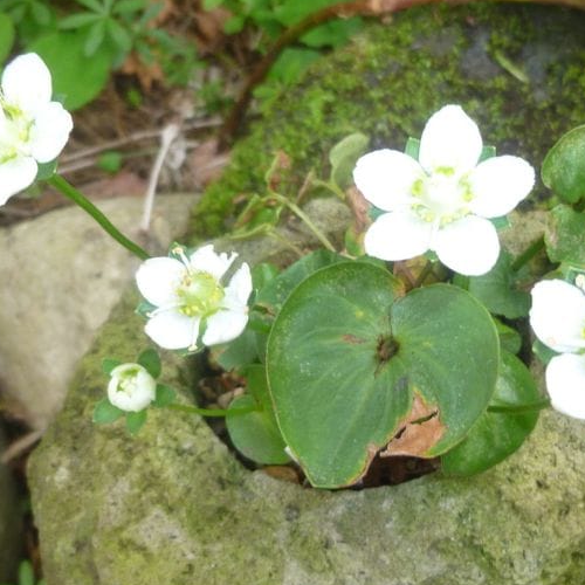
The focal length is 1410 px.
Question: how far away is the reddish vine stem at (411, 0) from the camera in this shot
Answer: About 34.8cm

Question: Tell me which of the point at (61, 495) and the green leaf at (376, 369) sits nearer to the lens.
Answer: The green leaf at (376, 369)

Question: Is it the stone planter or the weathered stone at (481, 77) that's closer to the camera?
Answer: The stone planter

Question: Give me the range from the camera to the point at (217, 552).
Answer: About 26.4cm

Question: What's the range from the camera to the point at (433, 577)?
Answer: About 25.9cm

Question: Camera-to-point at (308, 303) range?
Answer: About 23.6cm

Question: Compute the norm of the vector from the weathered stone at (481, 77) to the stone planter at (365, 569).
Answer: About 13.3cm

